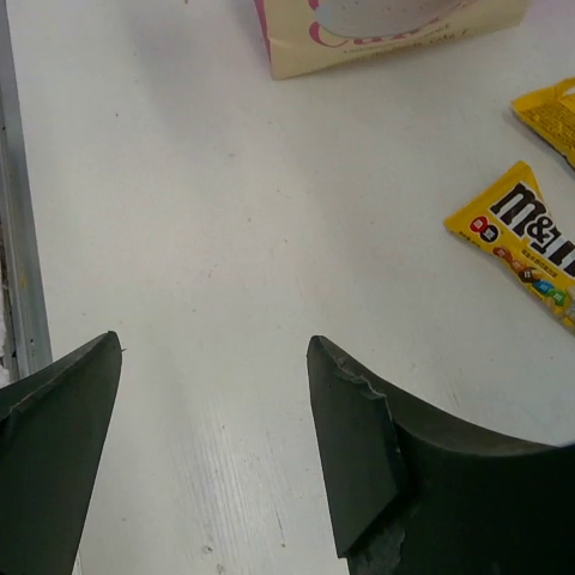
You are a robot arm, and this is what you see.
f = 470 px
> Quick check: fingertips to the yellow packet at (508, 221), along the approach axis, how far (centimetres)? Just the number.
15.7
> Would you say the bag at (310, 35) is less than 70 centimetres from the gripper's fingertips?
yes
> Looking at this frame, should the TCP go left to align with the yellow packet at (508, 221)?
no
